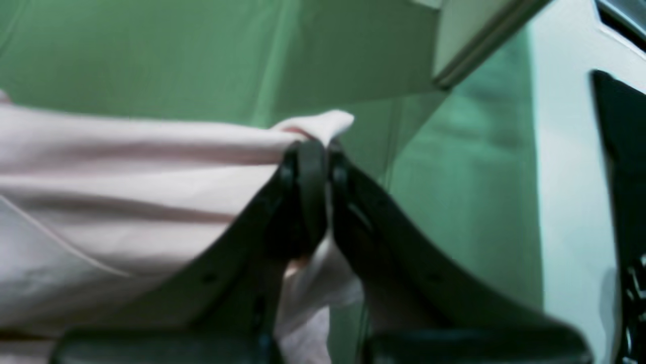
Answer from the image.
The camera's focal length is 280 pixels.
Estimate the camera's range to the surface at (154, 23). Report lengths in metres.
0.258 m
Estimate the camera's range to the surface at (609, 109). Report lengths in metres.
0.359 m
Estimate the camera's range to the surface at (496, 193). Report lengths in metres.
0.287 m
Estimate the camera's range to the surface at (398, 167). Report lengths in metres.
0.277 m
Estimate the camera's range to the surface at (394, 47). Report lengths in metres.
0.314 m
